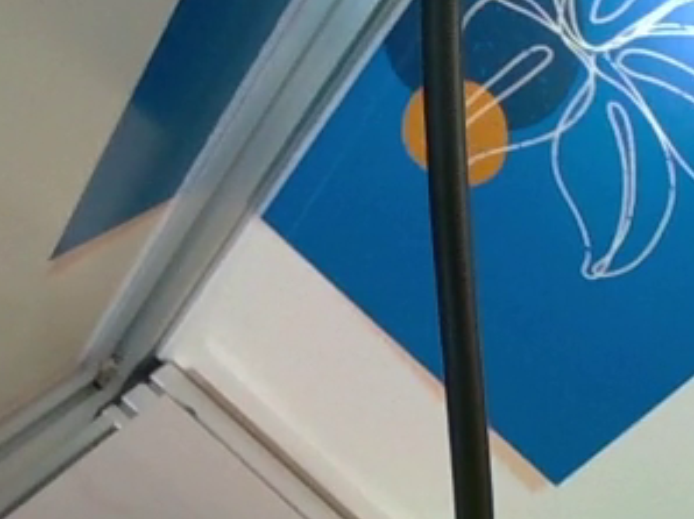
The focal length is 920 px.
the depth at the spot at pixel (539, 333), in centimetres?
Roughly 52.3 cm

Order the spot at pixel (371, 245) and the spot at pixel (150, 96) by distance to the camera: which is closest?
The spot at pixel (150, 96)

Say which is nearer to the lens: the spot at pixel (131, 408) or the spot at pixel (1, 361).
The spot at pixel (1, 361)

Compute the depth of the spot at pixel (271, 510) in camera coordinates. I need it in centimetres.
Roughly 59.9 cm

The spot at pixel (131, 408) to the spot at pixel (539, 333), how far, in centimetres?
Roughly 26.6 cm

